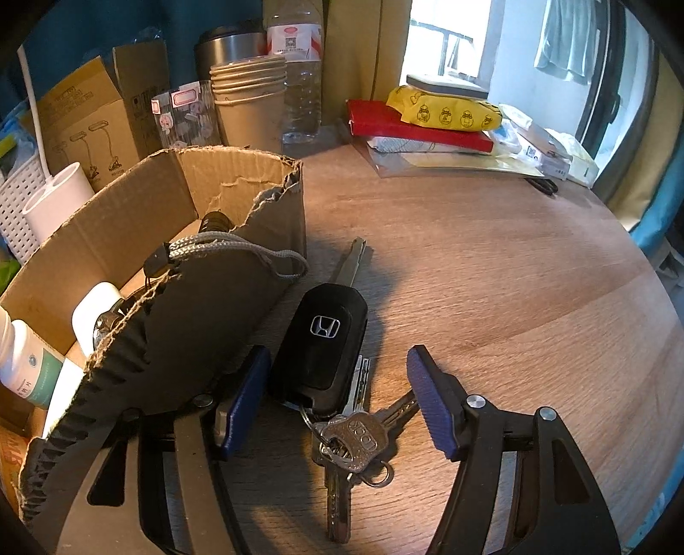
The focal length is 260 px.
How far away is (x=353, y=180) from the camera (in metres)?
0.23

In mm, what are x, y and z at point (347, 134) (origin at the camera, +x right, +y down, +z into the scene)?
(12, -186, 302)

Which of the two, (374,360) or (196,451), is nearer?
(196,451)

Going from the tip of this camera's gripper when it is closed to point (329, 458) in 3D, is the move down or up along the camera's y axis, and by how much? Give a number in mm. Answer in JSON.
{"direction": "down", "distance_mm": 38}

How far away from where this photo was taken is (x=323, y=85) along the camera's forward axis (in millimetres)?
285

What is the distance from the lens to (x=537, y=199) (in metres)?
0.24

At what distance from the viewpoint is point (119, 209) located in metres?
0.13

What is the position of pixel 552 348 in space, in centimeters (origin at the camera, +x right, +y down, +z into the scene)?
(14.0, 4.5, 12.6)

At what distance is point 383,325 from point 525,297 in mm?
109

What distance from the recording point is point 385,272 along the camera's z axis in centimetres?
16.4

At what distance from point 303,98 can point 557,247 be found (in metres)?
0.32

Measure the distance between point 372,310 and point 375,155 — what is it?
0.20 metres

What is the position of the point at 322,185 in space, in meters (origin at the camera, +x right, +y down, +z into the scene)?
(-0.014, -0.086, 0.229)

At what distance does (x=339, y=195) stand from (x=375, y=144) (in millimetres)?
99

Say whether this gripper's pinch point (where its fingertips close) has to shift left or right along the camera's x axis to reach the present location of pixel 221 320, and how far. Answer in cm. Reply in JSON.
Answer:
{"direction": "left", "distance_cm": 4.9}

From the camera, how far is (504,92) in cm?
142.0

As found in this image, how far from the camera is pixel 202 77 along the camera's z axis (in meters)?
0.21

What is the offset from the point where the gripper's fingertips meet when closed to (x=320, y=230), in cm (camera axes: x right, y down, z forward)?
(-1.4, -7.2, 5.9)

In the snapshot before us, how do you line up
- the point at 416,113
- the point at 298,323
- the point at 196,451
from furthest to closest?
the point at 416,113, the point at 298,323, the point at 196,451

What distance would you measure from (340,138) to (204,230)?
23.5 cm

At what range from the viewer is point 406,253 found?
175mm

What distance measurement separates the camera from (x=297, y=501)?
83 mm

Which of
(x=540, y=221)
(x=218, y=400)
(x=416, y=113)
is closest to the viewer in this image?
(x=218, y=400)

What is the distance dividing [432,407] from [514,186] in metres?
0.29

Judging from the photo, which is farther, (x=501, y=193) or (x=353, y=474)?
(x=501, y=193)

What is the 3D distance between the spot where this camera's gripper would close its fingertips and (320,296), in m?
0.03
